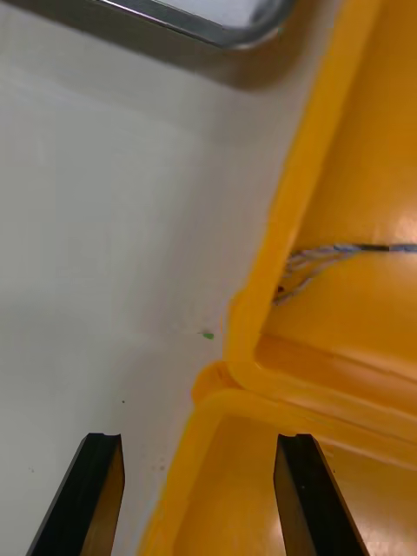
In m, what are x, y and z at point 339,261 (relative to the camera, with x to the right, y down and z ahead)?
(0.096, -0.012, 0.237)

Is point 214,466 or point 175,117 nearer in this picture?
point 175,117

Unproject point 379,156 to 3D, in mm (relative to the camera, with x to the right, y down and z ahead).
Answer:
(120, -82, 230)

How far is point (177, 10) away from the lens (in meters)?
0.21

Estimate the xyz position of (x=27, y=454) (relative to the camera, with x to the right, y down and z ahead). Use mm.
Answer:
(-131, 133, 255)

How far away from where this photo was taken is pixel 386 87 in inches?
8.87

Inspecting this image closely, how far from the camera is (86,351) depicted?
0.24 meters

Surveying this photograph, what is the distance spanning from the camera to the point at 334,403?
0.602 ft

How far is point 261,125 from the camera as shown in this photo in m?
0.23

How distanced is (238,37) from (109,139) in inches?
4.09

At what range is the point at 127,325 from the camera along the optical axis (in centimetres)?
24.2

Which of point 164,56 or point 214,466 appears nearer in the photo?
point 164,56

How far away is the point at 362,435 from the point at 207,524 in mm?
154

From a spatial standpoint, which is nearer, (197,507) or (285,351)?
(285,351)

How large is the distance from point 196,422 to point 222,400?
0.062 feet

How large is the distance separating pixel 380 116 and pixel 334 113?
0.09 meters

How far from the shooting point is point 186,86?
0.23m

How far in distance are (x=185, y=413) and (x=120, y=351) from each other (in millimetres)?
67

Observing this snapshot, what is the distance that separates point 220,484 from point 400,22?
1.134 feet

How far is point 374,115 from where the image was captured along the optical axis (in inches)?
8.94

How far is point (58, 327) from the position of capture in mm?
243
